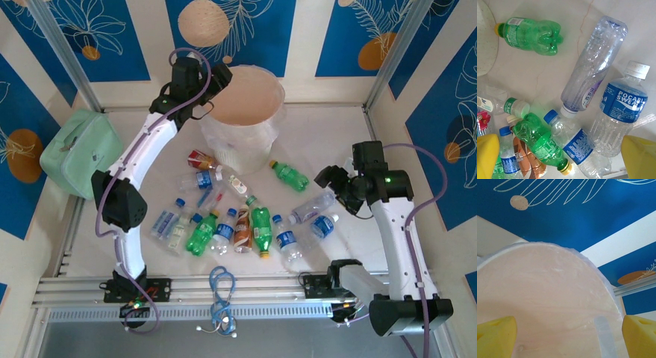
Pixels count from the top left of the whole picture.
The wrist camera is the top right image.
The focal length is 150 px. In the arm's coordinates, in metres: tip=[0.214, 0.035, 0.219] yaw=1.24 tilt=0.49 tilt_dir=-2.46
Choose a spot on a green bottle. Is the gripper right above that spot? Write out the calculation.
Green bottle: pixel (532, 34)
Where the gripper would land: (605, 86)
Gap right in the image ≈ -0.118 m
Gap up in the image ≈ 0.093 m
Image right, in the arm's axes = (cos(yaw), sin(yaw)) = (cos(1.24), sin(1.24)) = (0.325, 0.946)
Image up, in the arm's axes = (-sin(yaw), cos(yaw)) = (-0.946, 0.325)
Move = gap right × image right + gap up × image up = -0.118 × (0.325, 0.946) + 0.093 × (-0.946, 0.325) = (-0.126, -0.081) m
Goal = tip + move = (0.214, 0.035) + (-0.126, -0.081) = (0.088, -0.046) m
Length of the move = √((-0.126)² + (-0.081)²) = 0.150 m
Lined up (within 0.02 m)? 0.150 ≥ 0.02, so no
